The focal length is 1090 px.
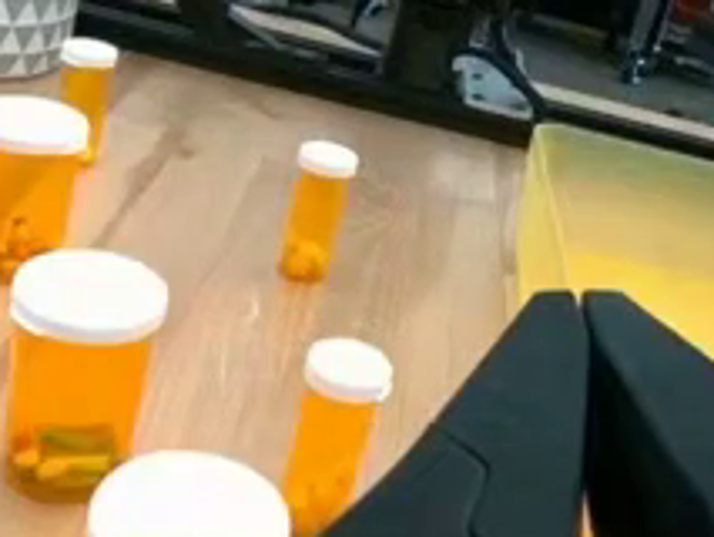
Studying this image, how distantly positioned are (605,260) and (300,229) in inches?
7.71

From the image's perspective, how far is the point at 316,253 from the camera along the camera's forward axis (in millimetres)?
507

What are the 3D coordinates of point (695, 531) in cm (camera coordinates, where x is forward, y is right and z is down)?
(6.7, 2.1, 1.6)

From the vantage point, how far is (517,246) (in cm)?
58.6

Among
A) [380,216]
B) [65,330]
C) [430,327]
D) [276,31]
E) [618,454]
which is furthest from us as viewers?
[276,31]

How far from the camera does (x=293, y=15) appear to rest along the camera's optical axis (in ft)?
2.895

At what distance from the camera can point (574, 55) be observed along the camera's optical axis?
13.387 feet

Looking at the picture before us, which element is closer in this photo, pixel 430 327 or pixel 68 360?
pixel 68 360

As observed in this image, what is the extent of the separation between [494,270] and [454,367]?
4.29 inches

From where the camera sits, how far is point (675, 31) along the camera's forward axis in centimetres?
402.2

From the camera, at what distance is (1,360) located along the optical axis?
410mm

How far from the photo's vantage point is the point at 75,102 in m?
0.543

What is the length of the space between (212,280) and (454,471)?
430 mm

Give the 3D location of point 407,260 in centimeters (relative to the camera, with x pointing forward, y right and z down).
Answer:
(55.8, 2.7, -0.5)

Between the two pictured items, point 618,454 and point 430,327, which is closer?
point 618,454

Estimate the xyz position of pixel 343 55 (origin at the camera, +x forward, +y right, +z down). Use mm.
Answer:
(772, -8, -153)

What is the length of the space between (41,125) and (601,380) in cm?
38.6

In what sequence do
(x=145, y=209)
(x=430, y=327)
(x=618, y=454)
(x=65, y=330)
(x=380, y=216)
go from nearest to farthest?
(x=618, y=454)
(x=65, y=330)
(x=430, y=327)
(x=145, y=209)
(x=380, y=216)

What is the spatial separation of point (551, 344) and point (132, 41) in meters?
0.693

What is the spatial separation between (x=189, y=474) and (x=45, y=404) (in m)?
0.084

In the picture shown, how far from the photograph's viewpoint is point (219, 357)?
0.441 m

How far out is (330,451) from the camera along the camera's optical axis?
0.345 meters

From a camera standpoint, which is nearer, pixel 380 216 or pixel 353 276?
pixel 353 276
